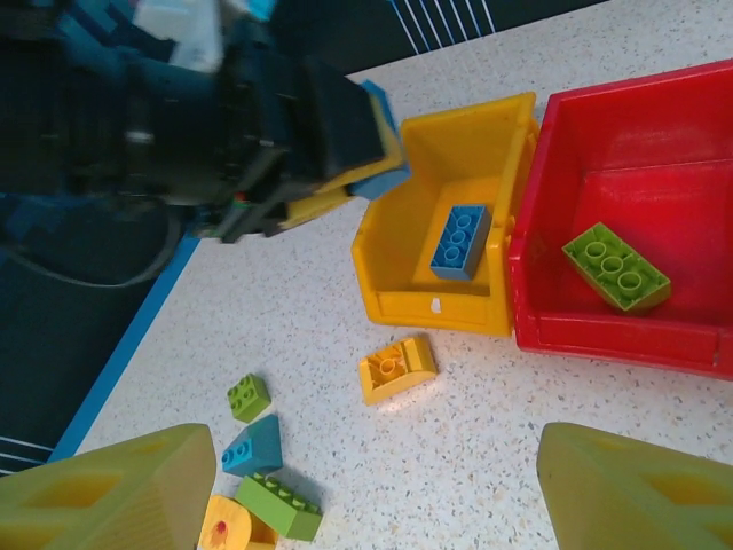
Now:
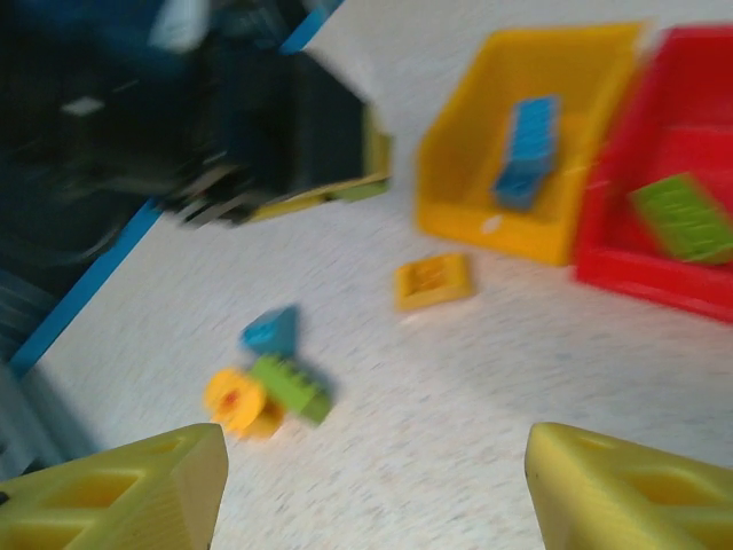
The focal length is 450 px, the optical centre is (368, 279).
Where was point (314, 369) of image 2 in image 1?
[300, 478]
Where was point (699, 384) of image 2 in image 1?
[663, 433]
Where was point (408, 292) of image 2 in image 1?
[376, 383]
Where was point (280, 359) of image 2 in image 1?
[264, 475]
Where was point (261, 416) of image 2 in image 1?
[254, 540]
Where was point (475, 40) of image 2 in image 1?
[402, 119]
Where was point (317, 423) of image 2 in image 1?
[311, 536]
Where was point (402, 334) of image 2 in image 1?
[377, 426]
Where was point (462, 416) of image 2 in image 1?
[445, 506]
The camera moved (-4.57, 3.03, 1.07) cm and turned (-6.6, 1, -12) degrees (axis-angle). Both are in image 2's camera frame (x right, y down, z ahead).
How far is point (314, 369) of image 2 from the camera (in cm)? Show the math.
Same point in image 1: (300, 478)
Lens distortion: small
Corrected for the turn = (300, 478) rotated by (6.6, -1, 12) degrees = (262, 401)
Parallax in x = 262 - 314 = -52 px
Pixels from centre = 262 - 368 = -106 px
Depth = (focal length × move right - pixels from centre × move ahead) / parallax = (450 × (-4.57) - (-106) × 1.07) / (-52) = (-2056.5 - (-113.42)) / (-52) = -1943.08 / (-52) = 37.4 cm
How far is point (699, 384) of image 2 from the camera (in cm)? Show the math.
Same point in image 1: (663, 433)
Lens distortion: small
Corrected for the turn = (663, 433) rotated by (6.6, -1, 12) degrees = (610, 430)
Parallax in x = 610 - 699 = -89 px
Pixels from centre = 610 - 368 = 242 px
Depth = (focal length × move right - pixels from centre × move ahead) / parallax = (450 × (-4.57) - 242 × 1.07) / (-89) = (-2056.5 - 258.94) / (-89) = -2315.44 / (-89) = 26.0 cm
